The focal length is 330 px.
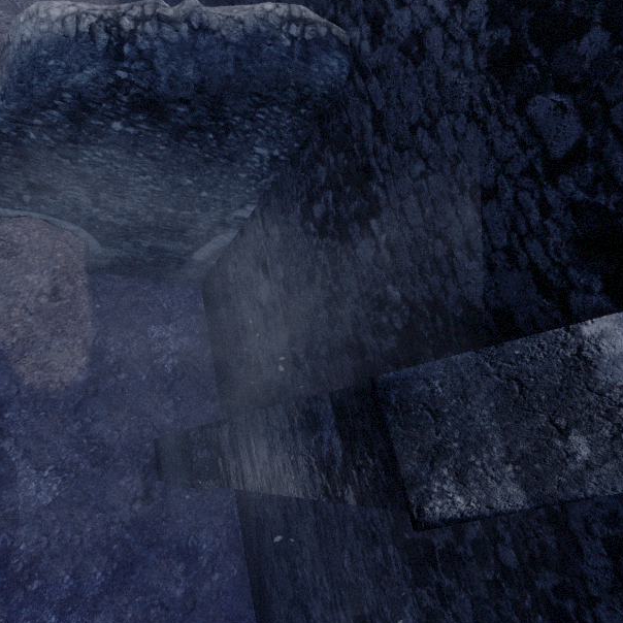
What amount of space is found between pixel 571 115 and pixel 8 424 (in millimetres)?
6421

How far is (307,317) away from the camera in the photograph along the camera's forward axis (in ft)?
12.4

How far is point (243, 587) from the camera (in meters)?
5.15

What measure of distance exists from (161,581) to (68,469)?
200 centimetres

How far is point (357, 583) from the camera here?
329cm

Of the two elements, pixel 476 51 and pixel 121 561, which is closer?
pixel 476 51

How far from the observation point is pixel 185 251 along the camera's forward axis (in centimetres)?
537

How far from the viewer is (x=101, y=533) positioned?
175 inches

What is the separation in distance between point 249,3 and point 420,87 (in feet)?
18.0

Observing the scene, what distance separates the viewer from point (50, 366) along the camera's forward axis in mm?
4736

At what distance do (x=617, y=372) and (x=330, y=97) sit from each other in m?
3.20

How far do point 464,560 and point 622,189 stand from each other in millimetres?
2563

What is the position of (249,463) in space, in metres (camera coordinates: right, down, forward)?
(-0.52, 1.27, 2.77)

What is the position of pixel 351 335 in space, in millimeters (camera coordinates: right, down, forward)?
(388, 235, 3224)

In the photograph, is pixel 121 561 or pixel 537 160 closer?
pixel 537 160

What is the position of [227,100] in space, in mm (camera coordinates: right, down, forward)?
(-792, -1989, 3080)

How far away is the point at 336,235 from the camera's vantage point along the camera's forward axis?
3331mm

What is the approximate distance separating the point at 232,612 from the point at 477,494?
5.43 m

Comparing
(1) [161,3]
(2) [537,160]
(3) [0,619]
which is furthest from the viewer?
(3) [0,619]

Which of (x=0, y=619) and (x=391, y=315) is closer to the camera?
(x=391, y=315)

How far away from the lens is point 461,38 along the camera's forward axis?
2250 mm

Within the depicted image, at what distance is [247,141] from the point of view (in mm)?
3559

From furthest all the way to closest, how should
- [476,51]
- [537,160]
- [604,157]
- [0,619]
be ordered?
1. [0,619]
2. [476,51]
3. [537,160]
4. [604,157]
